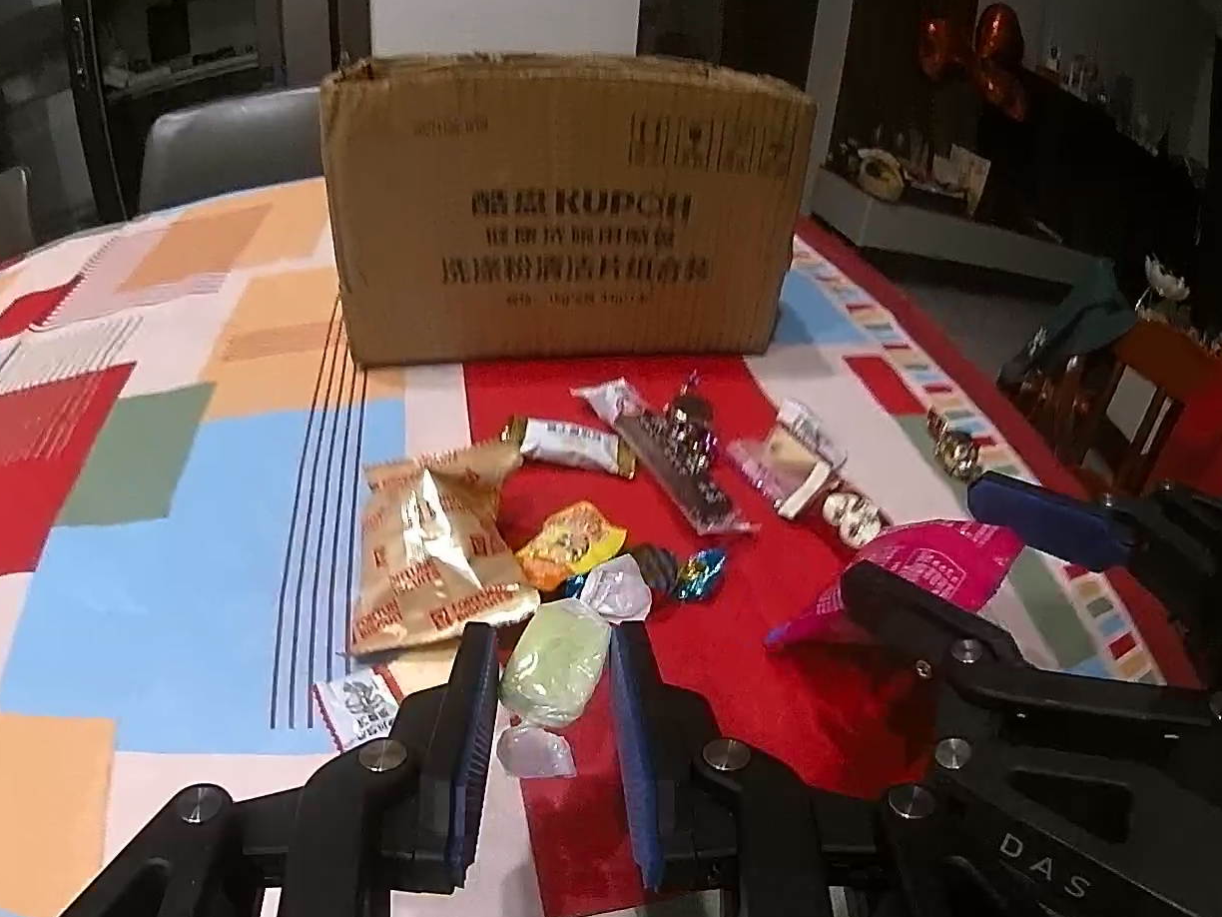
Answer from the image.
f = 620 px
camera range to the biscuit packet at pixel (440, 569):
18.9 centimeters
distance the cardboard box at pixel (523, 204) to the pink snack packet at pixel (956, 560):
22.4 centimeters
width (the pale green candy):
1.7 centimeters
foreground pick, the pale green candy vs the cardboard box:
The pale green candy
